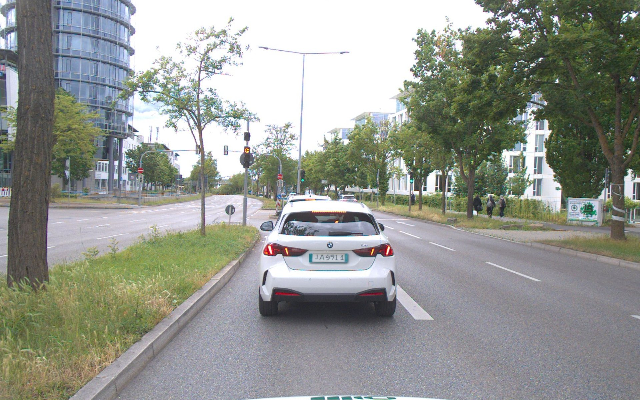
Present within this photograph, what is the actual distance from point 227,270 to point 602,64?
13.2 meters

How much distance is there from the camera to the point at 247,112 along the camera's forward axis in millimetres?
15606

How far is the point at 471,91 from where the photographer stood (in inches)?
784

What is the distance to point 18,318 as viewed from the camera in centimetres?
467

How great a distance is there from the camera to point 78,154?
5318 cm

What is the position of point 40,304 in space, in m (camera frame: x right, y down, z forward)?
(-2.74, 0.98, 5.17)

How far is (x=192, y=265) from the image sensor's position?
10153mm

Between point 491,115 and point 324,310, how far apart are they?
16609mm

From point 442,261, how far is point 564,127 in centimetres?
2234

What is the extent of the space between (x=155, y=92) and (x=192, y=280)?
8977 mm

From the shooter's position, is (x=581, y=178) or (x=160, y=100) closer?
(x=160, y=100)

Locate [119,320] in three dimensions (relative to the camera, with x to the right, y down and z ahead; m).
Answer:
(-2.10, 1.20, 5.49)

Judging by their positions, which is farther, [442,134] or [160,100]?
[442,134]

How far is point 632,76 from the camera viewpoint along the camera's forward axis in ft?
54.3

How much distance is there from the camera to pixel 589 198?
1177 inches

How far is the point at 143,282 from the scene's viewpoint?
7716 millimetres

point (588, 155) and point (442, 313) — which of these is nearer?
point (442, 313)

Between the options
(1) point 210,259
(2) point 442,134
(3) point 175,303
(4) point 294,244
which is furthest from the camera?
(2) point 442,134

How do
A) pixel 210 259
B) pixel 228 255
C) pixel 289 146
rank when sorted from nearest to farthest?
pixel 210 259, pixel 228 255, pixel 289 146

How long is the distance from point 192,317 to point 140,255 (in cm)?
542

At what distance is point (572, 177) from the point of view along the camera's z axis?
32157mm

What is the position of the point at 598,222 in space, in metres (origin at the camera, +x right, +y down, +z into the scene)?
(15.00, 1.33, 29.53)

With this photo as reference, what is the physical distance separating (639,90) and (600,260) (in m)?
6.58
